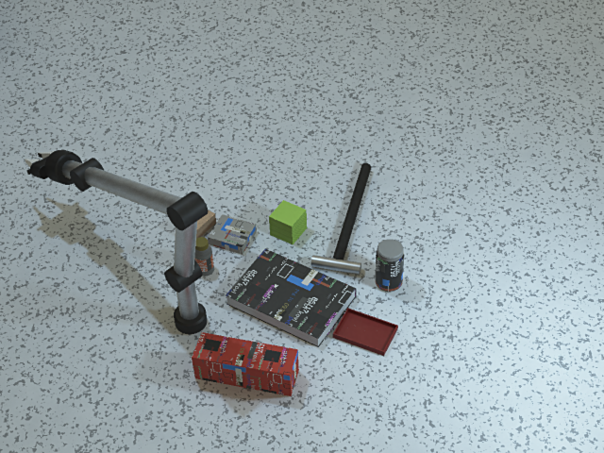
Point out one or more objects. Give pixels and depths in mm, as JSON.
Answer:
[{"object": "block", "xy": [288, 222], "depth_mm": 2430}, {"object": "box", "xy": [232, 234], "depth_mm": 2458}]

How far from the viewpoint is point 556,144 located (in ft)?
8.781

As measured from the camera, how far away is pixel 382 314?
91.20 inches

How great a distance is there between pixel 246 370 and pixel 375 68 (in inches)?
42.89

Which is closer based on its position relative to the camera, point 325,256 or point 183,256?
point 183,256

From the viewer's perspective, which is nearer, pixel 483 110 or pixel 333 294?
pixel 333 294

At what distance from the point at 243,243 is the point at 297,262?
14.0cm

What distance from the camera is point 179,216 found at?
1987 mm

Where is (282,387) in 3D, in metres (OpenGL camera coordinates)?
(-0.039, -0.323, -2.159)

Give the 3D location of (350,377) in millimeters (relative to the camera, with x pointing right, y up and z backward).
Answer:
(100, -309, -2205)

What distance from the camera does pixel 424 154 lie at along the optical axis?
2.666m

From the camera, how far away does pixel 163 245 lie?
2475mm

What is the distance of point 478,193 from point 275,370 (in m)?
0.737

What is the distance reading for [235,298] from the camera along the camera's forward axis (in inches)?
91.35

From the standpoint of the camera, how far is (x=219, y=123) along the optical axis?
2770 mm

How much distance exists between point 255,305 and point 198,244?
0.186 metres

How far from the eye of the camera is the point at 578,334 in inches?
89.16

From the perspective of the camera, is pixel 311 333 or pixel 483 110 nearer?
pixel 311 333
